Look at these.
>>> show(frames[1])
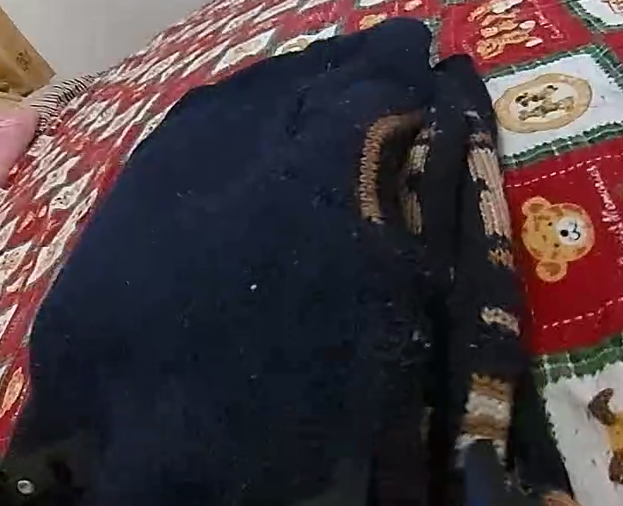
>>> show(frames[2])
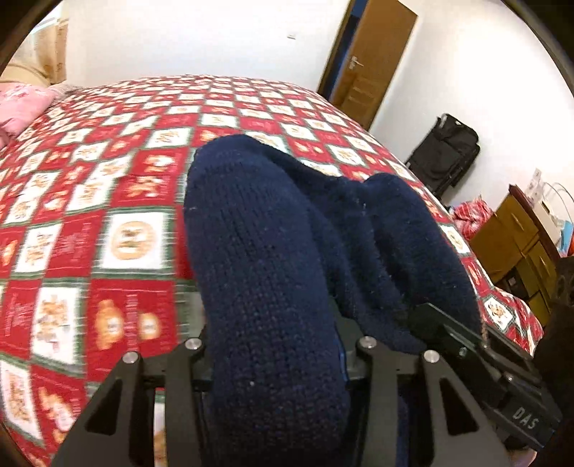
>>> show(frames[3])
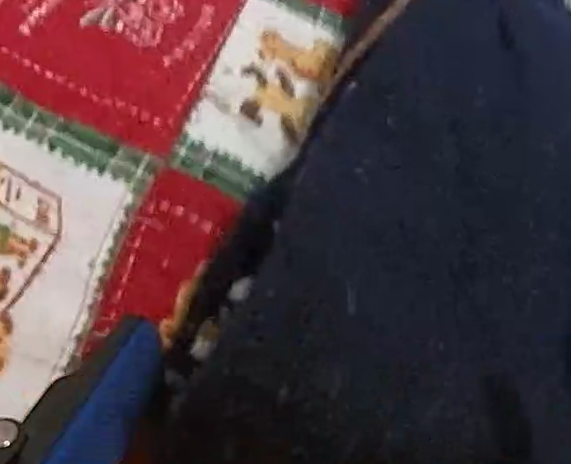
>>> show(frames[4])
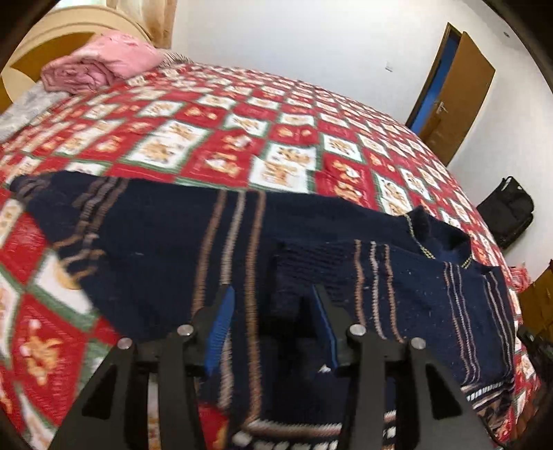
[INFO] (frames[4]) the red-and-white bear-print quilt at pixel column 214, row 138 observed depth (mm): 293
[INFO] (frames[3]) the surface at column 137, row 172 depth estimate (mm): 135
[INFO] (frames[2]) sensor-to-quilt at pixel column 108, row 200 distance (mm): 216
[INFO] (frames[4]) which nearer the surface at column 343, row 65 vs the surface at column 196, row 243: surface at column 196, row 243
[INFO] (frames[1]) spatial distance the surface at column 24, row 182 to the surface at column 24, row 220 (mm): 331
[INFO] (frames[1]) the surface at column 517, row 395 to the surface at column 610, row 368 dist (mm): 33
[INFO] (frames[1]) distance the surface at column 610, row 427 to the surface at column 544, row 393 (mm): 24
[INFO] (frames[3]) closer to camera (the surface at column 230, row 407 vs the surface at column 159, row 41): surface at column 230, row 407
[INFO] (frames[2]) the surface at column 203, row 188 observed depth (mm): 98
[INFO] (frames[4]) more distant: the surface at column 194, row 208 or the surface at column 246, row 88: surface at column 246, row 88
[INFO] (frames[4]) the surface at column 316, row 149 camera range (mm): 330
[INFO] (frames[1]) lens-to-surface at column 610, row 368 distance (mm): 132
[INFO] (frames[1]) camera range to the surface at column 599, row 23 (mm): 261
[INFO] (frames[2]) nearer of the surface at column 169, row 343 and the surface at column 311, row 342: surface at column 311, row 342
